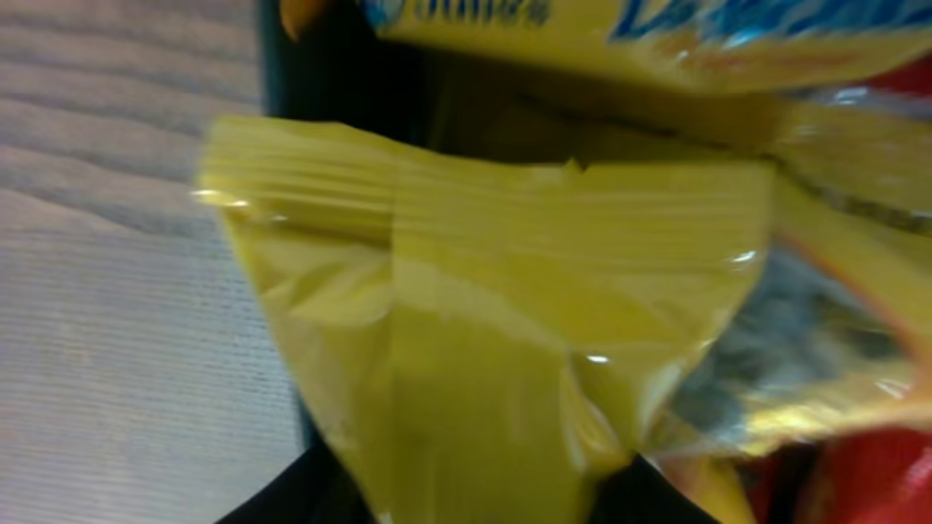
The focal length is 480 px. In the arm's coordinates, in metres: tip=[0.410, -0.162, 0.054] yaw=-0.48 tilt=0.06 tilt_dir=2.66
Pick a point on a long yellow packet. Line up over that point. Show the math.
Long yellow packet: pixel (500, 299)
Going straight down, the gripper lands at: (478, 281)
Offset right in the image: about 0.006 m
Offset up in the image: about 0.043 m, ignoring height (the point only appears below the landing spot because of the viewpoint)
Image right, in the arm's axes = (cos(yaw), sin(yaw)) = (cos(-0.48), sin(-0.48)) = (0.887, -0.462)
Image up, in the arm's axes = (-sin(yaw), cos(yaw)) = (0.462, 0.887)
Move = offset right * image right + offset up * image up = 0.006 * (0.887, -0.462) + 0.043 * (0.462, 0.887) = (0.025, 0.035) m
Target = tip + move = (0.410, -0.162) + (0.025, 0.035) = (0.435, -0.127) m
Length of the move = sqrt(0.025^2 + 0.035^2) = 0.043 m
Lined up before moving (within 0.02 m)? 0.043 >= 0.02, so no
